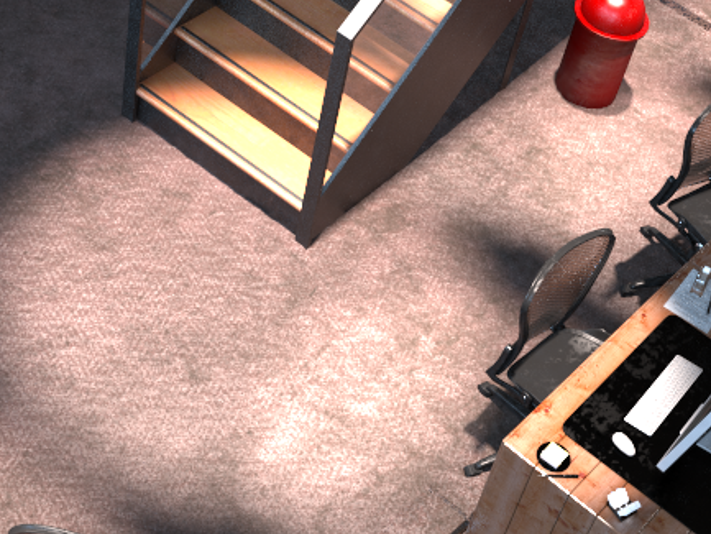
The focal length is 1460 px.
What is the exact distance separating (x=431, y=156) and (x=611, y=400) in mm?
2209

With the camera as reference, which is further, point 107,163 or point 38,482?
point 107,163

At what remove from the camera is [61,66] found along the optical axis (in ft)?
24.4

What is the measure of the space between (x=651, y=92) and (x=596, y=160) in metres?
0.73

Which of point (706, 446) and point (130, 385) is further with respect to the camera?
point (130, 385)

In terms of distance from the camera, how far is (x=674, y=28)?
28.0 ft

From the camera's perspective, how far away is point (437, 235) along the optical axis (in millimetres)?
7057

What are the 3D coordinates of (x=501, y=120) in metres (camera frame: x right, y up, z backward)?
(0.78, 0.78, -7.71)

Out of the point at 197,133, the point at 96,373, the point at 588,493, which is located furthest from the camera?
the point at 197,133

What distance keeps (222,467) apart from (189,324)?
2.45ft

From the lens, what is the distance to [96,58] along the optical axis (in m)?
7.50

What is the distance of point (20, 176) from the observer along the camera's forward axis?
271 inches

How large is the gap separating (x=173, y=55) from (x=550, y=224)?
2046mm

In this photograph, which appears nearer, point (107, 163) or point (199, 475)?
point (199, 475)

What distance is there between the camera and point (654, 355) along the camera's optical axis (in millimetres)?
5781

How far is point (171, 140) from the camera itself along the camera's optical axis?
7169 millimetres

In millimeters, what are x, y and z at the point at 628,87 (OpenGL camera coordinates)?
(1534, 1007, -8075)

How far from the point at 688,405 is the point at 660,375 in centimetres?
16

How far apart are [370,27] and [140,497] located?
6.93 ft

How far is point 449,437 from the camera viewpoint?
6273 mm

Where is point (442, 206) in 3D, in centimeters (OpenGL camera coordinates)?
(43, 30, -720)

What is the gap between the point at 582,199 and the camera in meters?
7.40

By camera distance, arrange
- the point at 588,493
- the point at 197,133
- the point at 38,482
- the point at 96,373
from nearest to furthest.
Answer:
the point at 588,493 → the point at 38,482 → the point at 96,373 → the point at 197,133
